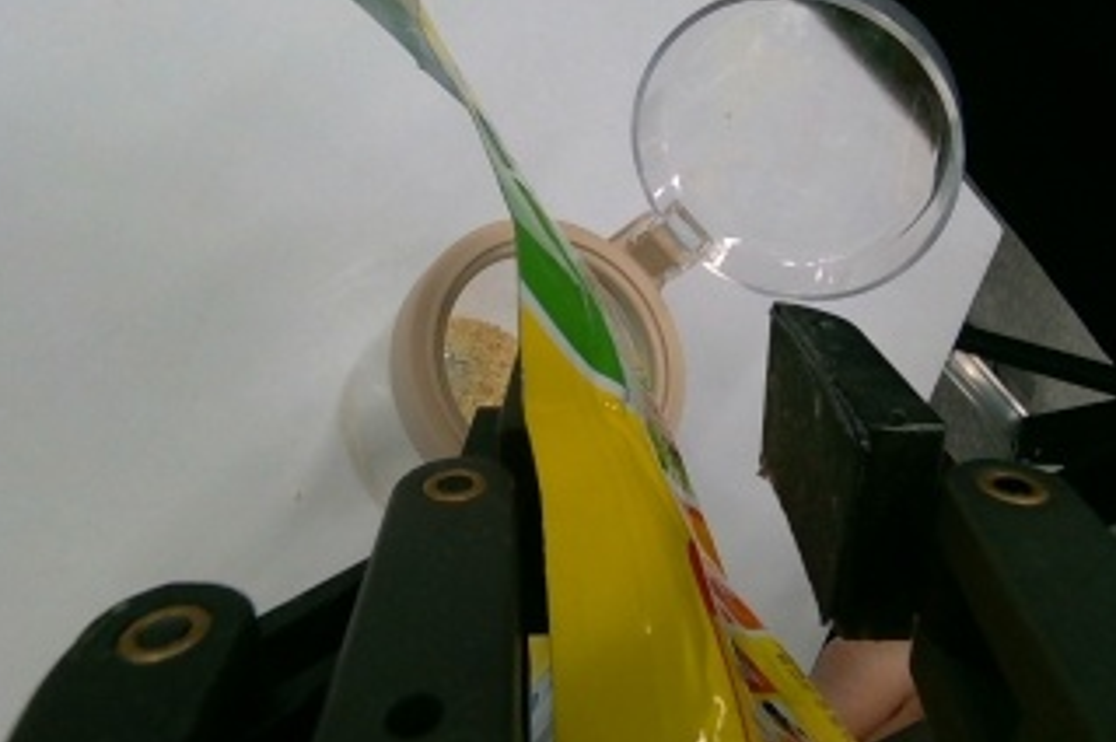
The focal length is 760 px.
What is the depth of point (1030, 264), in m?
1.471
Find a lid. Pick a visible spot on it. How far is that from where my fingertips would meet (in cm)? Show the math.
Where the fingertips would meet: at (676, 370), depth ≈ 11.2 cm
Lid: at (795, 103), depth ≈ 18.1 cm
Ahead = object depth − fingertip depth = 18.1 − 11.2 = 6.9 cm
Right of the fingertips ≈ 3.5 cm
Down from the fingertips ≈ -6.3 cm
Total distance = √(ahead² + right² + down²) = √(6.9² + 3.5² + (-6.3)²) = 10.0 cm
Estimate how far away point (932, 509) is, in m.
0.080
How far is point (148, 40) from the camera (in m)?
0.258
